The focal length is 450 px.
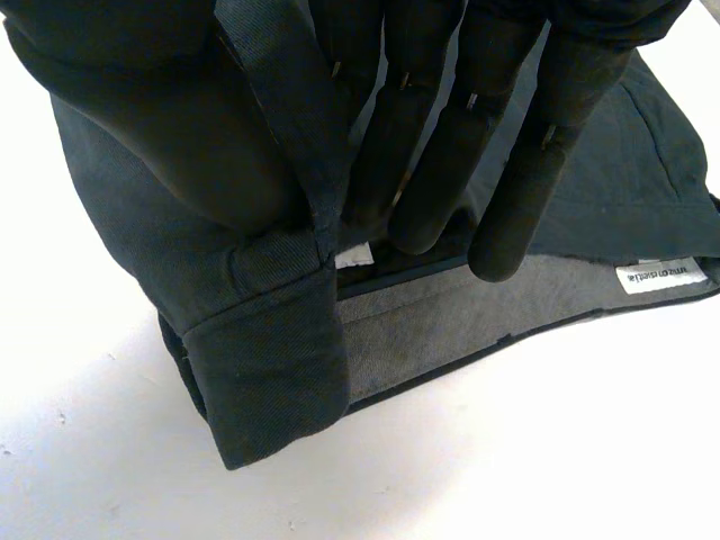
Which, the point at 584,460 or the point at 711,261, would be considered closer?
the point at 584,460

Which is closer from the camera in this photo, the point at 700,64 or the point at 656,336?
the point at 656,336

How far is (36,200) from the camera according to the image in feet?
0.551

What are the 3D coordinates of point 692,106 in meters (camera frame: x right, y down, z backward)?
(0.314, -0.150, -0.410)

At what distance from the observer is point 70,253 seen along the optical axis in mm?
164

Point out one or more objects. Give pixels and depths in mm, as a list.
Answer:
- white label (658, 276): 279 mm

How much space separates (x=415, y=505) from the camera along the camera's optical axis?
17.6 cm

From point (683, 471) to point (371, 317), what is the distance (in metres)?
0.186

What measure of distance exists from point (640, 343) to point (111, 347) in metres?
0.269

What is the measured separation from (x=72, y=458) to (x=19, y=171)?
110mm

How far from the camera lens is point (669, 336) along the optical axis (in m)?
0.262

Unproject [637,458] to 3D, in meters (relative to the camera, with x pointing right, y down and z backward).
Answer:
(0.144, 0.098, -0.224)

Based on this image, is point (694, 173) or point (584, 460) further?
point (694, 173)

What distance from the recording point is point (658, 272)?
0.280m

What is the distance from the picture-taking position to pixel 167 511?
0.144 metres

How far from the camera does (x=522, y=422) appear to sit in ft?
0.688

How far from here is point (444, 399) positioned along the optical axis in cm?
19.9

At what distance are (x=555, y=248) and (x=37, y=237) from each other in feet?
0.829
